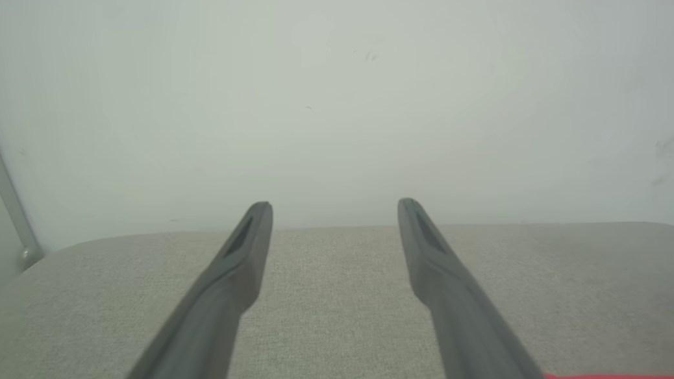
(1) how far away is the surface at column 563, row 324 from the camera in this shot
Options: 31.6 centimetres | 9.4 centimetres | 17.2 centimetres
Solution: 31.6 centimetres
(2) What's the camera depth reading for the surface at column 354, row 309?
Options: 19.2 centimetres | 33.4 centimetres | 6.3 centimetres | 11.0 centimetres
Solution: 33.4 centimetres
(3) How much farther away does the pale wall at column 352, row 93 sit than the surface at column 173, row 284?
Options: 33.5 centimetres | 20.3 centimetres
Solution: 20.3 centimetres
